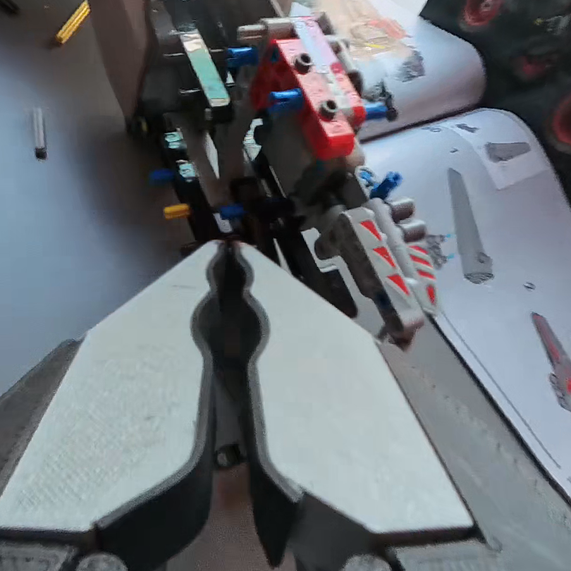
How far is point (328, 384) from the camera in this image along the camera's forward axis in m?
0.087

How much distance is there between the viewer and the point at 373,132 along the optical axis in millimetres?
272

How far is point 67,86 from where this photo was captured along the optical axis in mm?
229

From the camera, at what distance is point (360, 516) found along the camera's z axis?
0.067 metres

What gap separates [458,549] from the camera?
0.212 ft

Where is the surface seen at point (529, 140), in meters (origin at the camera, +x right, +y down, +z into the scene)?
(0.131, -0.079, 0.300)

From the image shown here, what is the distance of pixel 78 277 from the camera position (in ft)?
0.612

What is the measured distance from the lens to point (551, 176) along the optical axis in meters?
0.300

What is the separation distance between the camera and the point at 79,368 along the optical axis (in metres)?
0.086

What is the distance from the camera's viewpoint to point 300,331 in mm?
100
